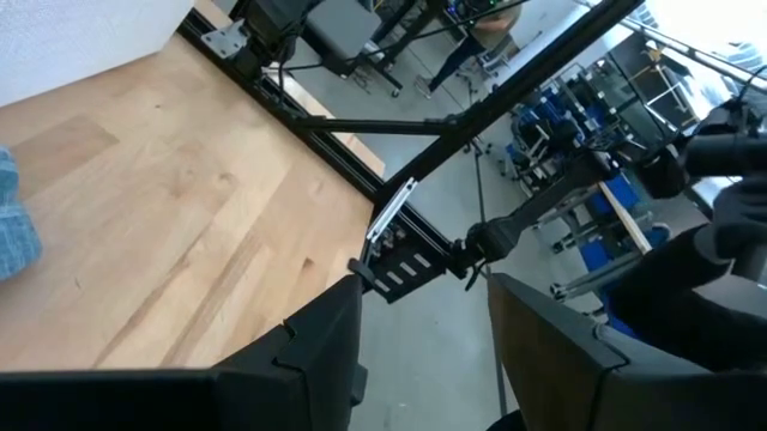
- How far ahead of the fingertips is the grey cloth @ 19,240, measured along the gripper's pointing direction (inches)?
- approximately 7.3 inches
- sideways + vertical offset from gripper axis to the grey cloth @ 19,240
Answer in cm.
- 30.5 centimeters left and 6.5 centimeters down
